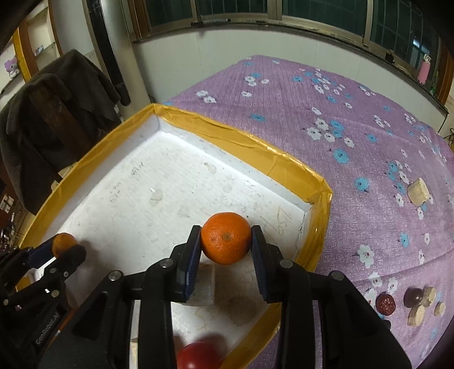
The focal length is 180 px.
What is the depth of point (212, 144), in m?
0.174
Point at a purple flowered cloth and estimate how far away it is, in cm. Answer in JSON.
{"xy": [369, 148], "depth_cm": 19.0}
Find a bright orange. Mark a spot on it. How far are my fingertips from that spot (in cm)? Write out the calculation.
Where the fingertips would meet: at (226, 235), depth ≈ 12.9 cm
Bright orange: at (226, 235), depth ≈ 9.8 cm
Forward = object depth − fingertip depth = 9.8 − 12.9 = -3.1 cm
Right of the fingertips ≈ 0.0 cm
Down from the fingertips ≈ -0.9 cm
Distance = √(forward² + right² + down²) = √((-3.1)² + 0.0² + (-0.9)²) = 3.2 cm
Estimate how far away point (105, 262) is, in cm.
12.2
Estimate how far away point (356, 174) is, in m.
0.166
